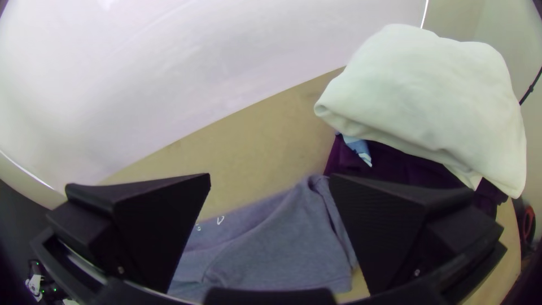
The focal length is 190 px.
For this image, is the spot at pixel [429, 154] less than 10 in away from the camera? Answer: Yes
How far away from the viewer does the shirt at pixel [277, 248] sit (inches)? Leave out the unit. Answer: 9.6
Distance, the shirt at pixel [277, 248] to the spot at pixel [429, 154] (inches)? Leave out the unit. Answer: 9.1
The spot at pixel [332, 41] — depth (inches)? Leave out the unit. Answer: 18.5
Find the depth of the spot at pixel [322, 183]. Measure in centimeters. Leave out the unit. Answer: 25.5
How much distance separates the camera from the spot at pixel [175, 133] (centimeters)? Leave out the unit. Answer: 52.8
